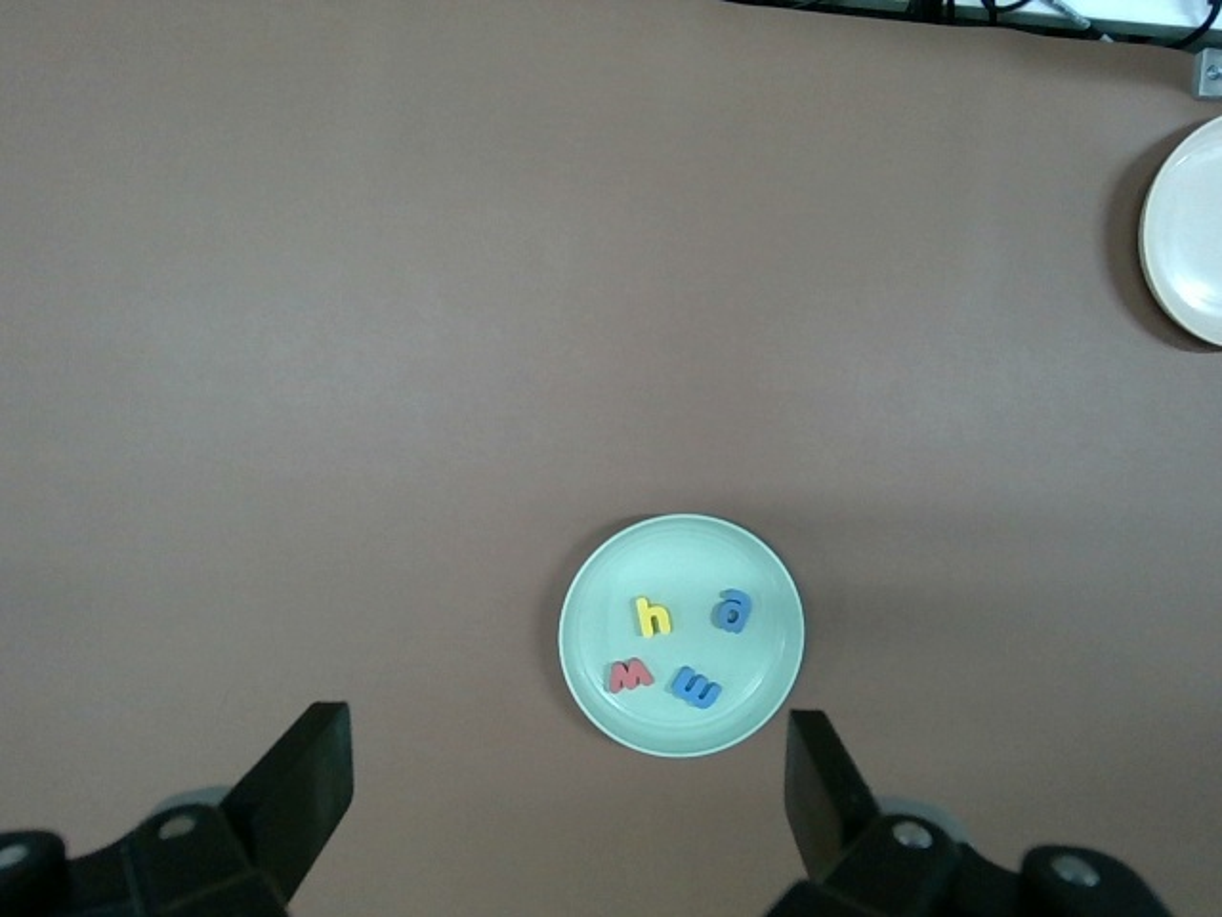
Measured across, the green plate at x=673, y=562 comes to 20cm.
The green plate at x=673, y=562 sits 61cm from the camera.
